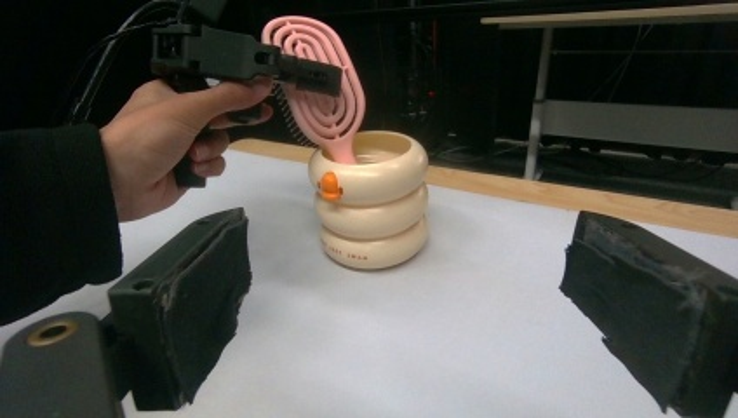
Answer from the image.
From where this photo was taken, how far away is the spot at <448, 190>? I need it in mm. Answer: 451mm
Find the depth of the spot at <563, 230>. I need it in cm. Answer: 36.0cm
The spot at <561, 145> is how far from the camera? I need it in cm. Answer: 201.6cm
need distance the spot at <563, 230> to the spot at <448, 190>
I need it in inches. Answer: 5.3in
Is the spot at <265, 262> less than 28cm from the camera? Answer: No
